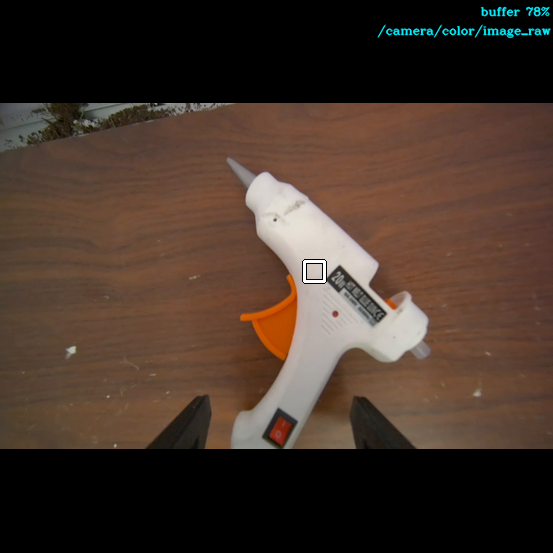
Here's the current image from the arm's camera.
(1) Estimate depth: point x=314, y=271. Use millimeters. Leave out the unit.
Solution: 88
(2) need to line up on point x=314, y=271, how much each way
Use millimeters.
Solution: right by 17 / up by 55
